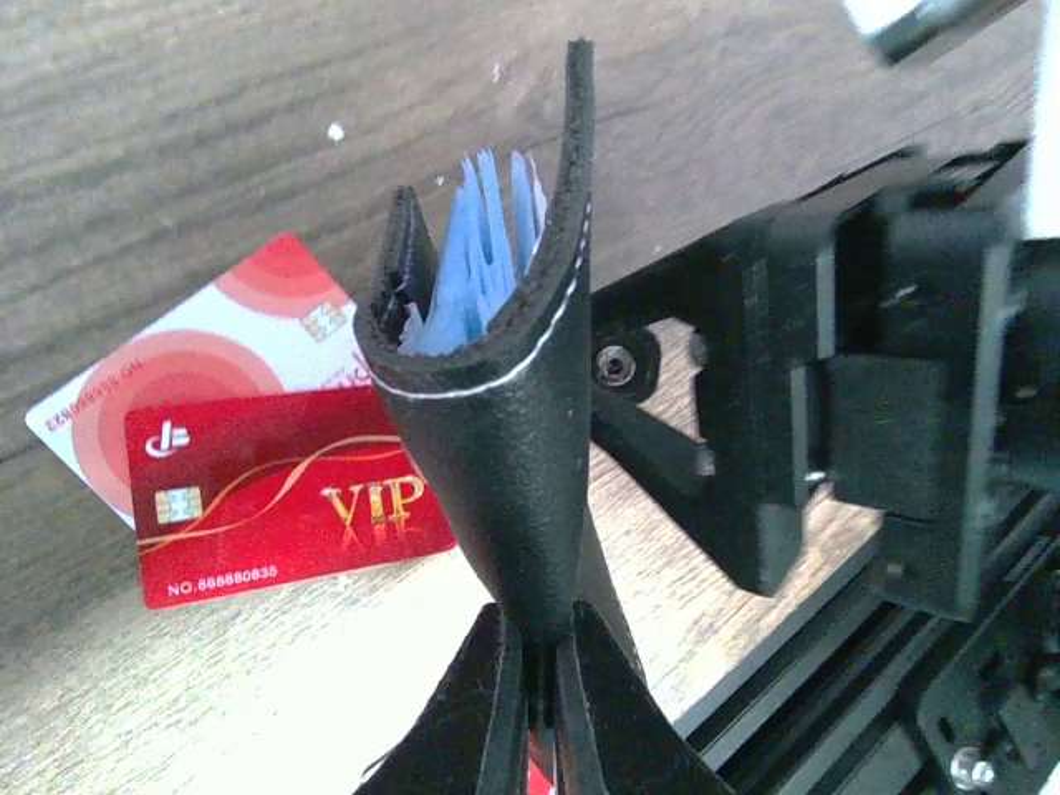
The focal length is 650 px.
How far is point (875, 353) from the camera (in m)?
0.095
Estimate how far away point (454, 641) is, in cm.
19.7
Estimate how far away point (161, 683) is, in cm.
16.8
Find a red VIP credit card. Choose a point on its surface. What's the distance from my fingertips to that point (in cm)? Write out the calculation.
Where the fingertips would meet: at (540, 639), depth ≈ 9.5 cm
Red VIP credit card: at (259, 492), depth ≈ 18.1 cm
Forward = object depth - fingertip depth = 18.1 - 9.5 = 8.6 cm
Right of the fingertips ≈ -7.8 cm
Down from the fingertips ≈ -1.0 cm
Total distance = √(forward² + right² + down²) = √(8.6² + (-7.8)² + (-1.0)²) = 11.7 cm
